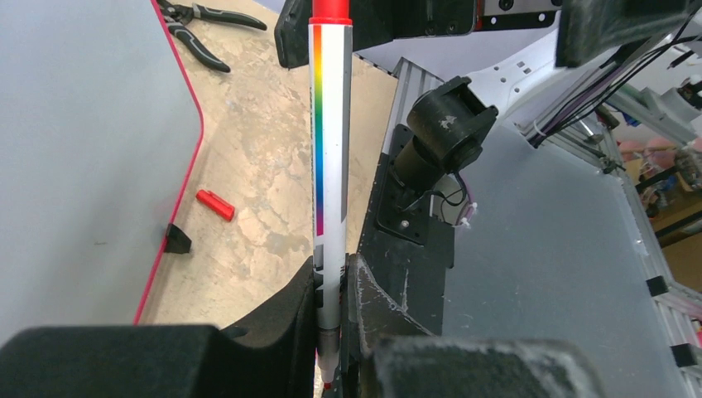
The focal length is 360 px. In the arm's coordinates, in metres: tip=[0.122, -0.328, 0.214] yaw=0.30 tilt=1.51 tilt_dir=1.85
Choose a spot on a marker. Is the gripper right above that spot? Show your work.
Marker: pixel (331, 149)
Going straight down, the gripper lands at: (254, 369)
Error right in the image ≈ -0.025 m, after correcting for the viewing angle (in raw pixels, the point is right of the landing spot)
Error up in the image ≈ -0.005 m, after correcting for the viewing angle (in raw pixels, the point is above the landing spot)
Image right, in the arm's axes = (cos(yaw), sin(yaw)) = (cos(0.30), sin(0.30)) = (0.955, 0.296)
Image up, in the arm's axes = (-sin(yaw), cos(yaw)) = (-0.296, 0.955)
Move = error right · image right + error up · image up = -0.025 · (0.955, 0.296) + (-0.005) · (-0.296, 0.955) = (-0.022, -0.012) m
Goal = tip + move = (0.122, -0.328) + (-0.022, -0.012) = (0.100, -0.340) m
Length of the move = √((-0.022)² + (-0.012)²) = 0.025 m
Lined up (within 0.02 m)? 0.025 ≥ 0.02, so no
